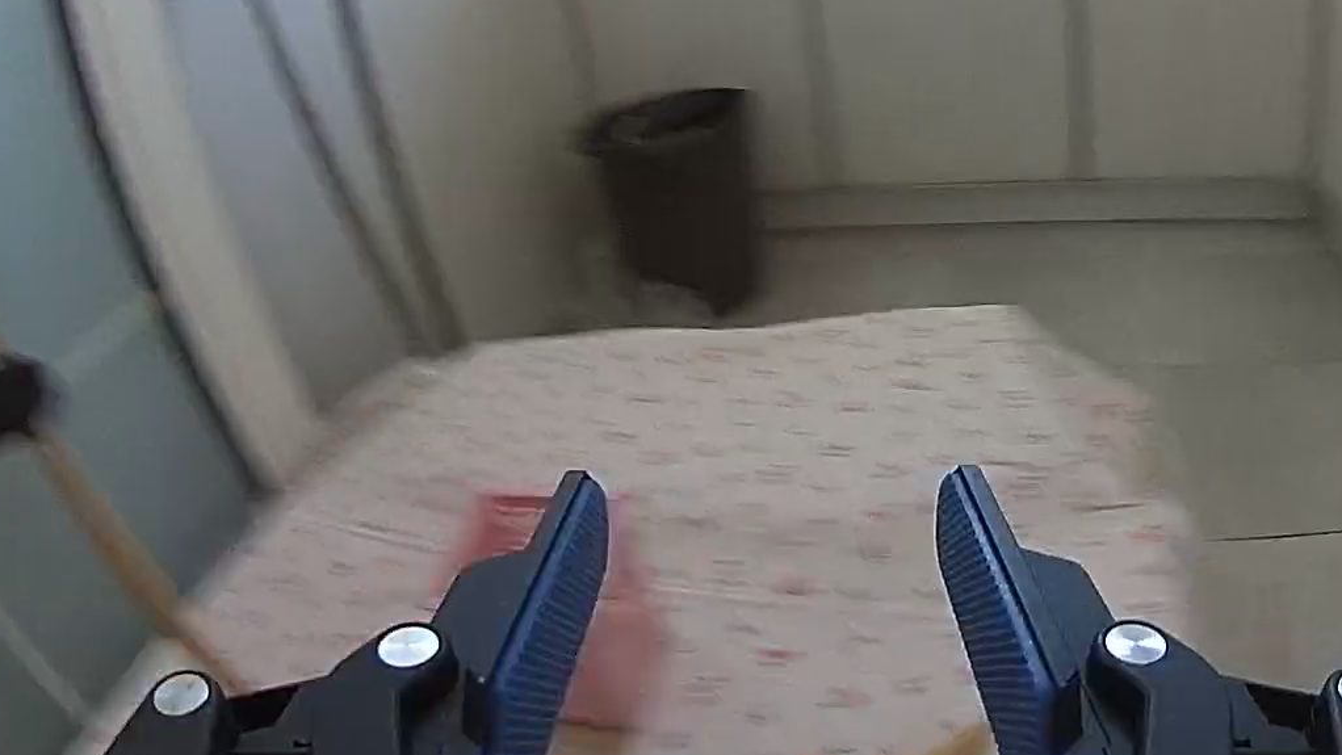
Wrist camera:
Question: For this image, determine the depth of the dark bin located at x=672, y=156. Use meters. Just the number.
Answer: 1.062

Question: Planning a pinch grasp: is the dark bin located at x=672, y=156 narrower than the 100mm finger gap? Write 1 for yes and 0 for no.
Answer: 0

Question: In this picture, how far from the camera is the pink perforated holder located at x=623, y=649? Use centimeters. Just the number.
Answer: 37.1

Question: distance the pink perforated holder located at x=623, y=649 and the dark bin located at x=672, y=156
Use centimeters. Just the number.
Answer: 77.8

